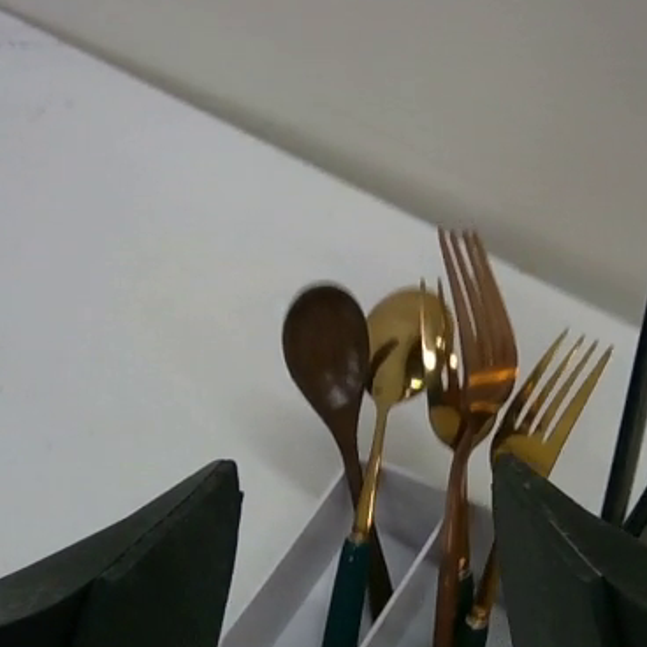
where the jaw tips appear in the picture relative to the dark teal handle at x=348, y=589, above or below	above
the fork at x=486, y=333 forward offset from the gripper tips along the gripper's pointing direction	74 mm
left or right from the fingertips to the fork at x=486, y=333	right
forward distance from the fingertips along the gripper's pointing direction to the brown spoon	92 mm
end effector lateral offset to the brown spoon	left 18 mm
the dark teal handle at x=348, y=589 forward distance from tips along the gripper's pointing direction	34 mm
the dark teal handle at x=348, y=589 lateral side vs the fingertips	left
